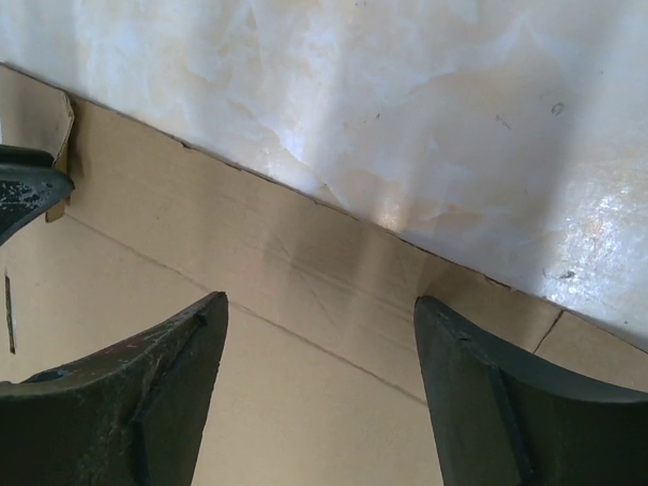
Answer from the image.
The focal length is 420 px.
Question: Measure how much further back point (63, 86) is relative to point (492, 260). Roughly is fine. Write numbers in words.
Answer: Four centimetres

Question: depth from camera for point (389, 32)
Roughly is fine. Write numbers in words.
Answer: Thirteen centimetres

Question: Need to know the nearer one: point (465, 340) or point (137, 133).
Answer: Point (465, 340)

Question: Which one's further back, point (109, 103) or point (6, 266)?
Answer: Point (6, 266)

